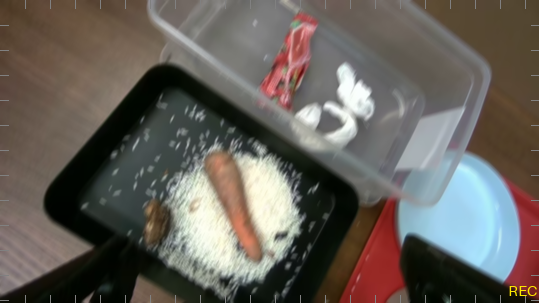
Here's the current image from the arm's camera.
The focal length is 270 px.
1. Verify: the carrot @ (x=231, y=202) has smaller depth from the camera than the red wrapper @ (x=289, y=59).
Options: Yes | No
Yes
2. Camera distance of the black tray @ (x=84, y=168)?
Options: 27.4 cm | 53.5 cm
27.4 cm
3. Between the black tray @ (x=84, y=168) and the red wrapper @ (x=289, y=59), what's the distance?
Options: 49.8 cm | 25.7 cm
25.7 cm
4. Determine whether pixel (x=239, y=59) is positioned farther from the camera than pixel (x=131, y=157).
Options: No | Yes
Yes
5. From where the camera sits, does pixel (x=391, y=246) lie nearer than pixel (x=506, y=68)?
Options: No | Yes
Yes
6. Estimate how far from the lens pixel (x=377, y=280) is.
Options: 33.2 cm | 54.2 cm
33.2 cm
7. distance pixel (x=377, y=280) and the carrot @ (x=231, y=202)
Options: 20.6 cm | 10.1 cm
20.6 cm
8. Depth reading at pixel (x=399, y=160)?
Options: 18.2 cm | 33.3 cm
33.3 cm
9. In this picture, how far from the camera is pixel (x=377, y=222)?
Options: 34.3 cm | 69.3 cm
34.3 cm
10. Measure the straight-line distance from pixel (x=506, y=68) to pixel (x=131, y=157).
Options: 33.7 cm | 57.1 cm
57.1 cm
